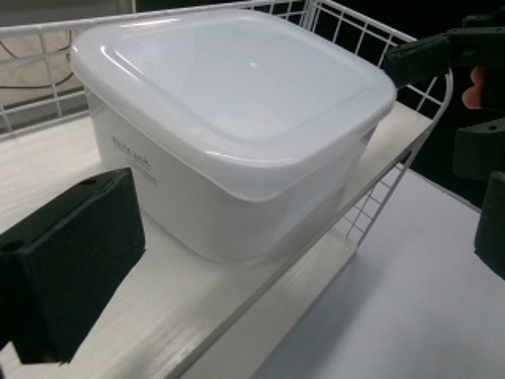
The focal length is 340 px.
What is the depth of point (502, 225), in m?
0.080
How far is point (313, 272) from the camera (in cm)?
38.3
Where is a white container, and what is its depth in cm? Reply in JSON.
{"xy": [240, 106], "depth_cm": 12.7}
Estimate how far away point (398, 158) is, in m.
0.251
